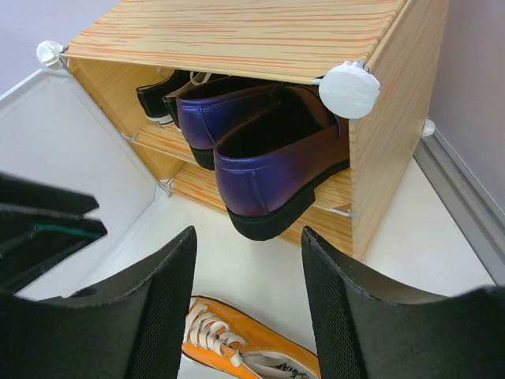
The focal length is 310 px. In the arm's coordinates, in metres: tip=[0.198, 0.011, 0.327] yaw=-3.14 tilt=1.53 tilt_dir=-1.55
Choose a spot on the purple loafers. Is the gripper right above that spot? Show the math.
Purple loafers: pixel (268, 158)
Where the gripper would land: (324, 354)
Gap right in the image ≈ -0.003 m
Gap up in the image ≈ 0.117 m
Image right, in the arm's axes = (cos(yaw), sin(yaw)) = (cos(-3.14), sin(-3.14)) = (-1.000, -0.002)
Image up, in the arm's axes = (-sin(yaw), cos(yaw)) = (0.002, -1.000)
Move = gap right × image right + gap up × image up = -0.003 × (-1.000, -0.002) + 0.117 × (0.002, -1.000) = (0.003, -0.117) m
Target = tip + move = (0.198, 0.011) + (0.003, -0.117) = (0.201, -0.106) m
Distance to move = √(0.003² + (-0.117)²) = 0.117 m
Lined up (within 0.02 m)? 0.117 ≥ 0.02, so no
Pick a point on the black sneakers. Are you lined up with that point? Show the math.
Black sneakers: pixel (158, 90)
Where the gripper would land: (324, 354)
Gap right in the image ≈ -0.181 m
Gap up in the image ≈ 0.347 m
Image right, in the arm's axes = (cos(yaw), sin(yaw)) = (cos(-3.14), sin(-3.14)) = (-1.000, -0.002)
Image up, in the arm's axes = (-sin(yaw), cos(yaw)) = (0.002, -1.000)
Move = gap right × image right + gap up × image up = -0.181 × (-1.000, -0.002) + 0.347 × (0.002, -1.000) = (0.182, -0.347) m
Target = tip + move = (0.198, 0.011) + (0.182, -0.347) = (0.380, -0.336) m
Distance to move = √(0.182² + (-0.347)²) = 0.392 m
Lined up (within 0.02 m)? 0.392 ≥ 0.02, so no
